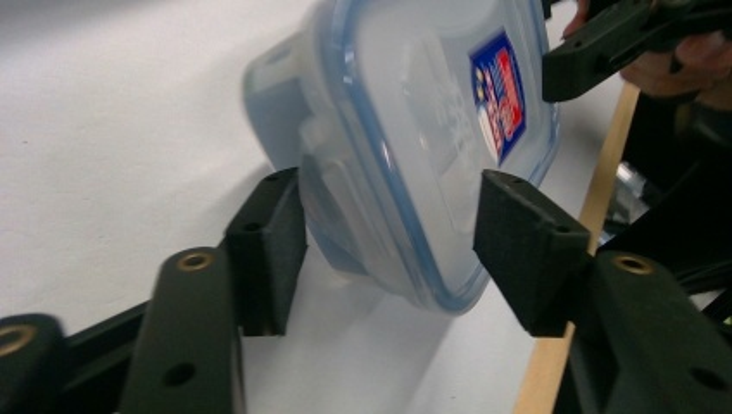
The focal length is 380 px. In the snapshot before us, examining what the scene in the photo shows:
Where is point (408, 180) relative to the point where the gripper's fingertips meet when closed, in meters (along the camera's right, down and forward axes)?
(0.001, -0.009, -0.019)

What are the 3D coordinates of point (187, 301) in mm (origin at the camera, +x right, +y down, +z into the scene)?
(-29, 15, 61)

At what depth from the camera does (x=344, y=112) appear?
0.277 feet

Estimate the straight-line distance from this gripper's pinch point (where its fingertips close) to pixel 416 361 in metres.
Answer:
0.060

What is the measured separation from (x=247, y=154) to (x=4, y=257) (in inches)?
3.01

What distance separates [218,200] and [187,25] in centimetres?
8.7

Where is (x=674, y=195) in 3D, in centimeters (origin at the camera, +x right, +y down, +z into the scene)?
(27.6, -1.0, 33.4)

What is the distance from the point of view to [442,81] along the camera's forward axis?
10.5cm

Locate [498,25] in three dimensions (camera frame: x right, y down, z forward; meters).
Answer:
(0.044, -0.062, 0.126)

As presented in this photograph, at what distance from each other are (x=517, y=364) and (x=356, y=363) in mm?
72

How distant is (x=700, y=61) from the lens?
15.6 cm

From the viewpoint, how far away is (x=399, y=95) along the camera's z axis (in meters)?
0.092

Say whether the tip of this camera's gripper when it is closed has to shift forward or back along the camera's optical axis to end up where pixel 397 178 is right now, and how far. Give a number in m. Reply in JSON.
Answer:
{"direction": "back", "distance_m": 0.021}

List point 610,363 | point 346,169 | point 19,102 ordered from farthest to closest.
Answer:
1. point 19,102
2. point 346,169
3. point 610,363

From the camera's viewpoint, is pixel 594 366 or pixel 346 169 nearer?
pixel 594 366

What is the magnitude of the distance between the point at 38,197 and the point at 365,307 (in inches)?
4.24

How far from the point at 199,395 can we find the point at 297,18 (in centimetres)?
19.3

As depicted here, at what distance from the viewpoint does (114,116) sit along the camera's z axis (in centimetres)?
13.0

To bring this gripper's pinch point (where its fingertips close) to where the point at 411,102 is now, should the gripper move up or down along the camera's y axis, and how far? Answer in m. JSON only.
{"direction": "up", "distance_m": 0.029}

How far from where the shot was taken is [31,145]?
0.378 feet

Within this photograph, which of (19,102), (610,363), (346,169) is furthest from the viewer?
(19,102)

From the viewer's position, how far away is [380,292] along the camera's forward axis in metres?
0.142

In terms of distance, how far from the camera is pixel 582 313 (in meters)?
0.074

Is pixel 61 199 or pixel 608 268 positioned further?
pixel 61 199

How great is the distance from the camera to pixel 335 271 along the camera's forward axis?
137 mm

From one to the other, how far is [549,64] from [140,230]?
155mm

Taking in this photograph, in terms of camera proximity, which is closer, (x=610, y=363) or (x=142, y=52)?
(x=610, y=363)
